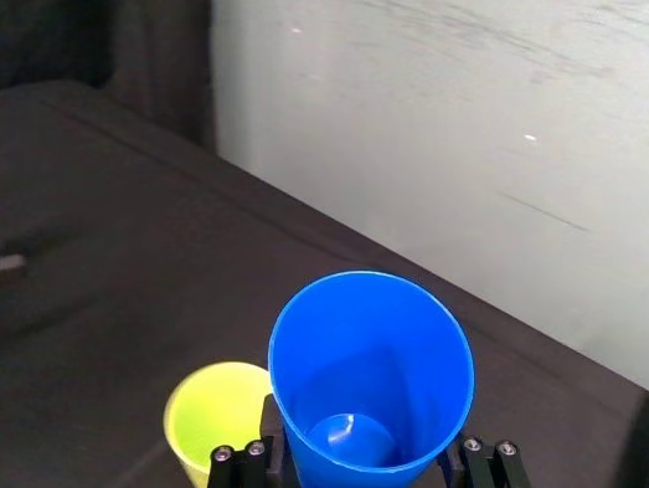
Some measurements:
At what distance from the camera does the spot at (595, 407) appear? Its depth is about 362 mm.
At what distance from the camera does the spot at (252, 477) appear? Its depth is about 143 mm.
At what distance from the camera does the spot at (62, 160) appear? Its depth is about 574 mm.
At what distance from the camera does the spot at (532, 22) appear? Its depth is about 551 mm.
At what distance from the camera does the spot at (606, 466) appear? Its depth is about 328 mm.
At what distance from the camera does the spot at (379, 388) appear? Its depth is about 191 mm.
